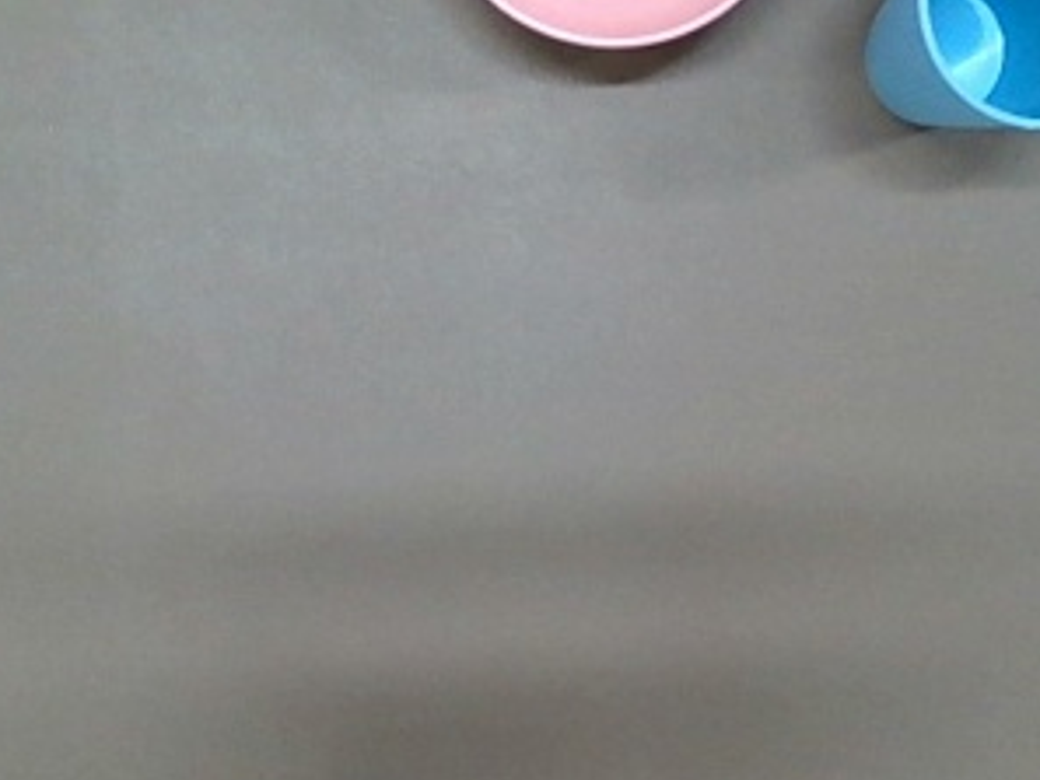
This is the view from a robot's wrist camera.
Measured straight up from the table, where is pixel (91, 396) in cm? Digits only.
0.0
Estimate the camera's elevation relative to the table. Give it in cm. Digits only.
54.4
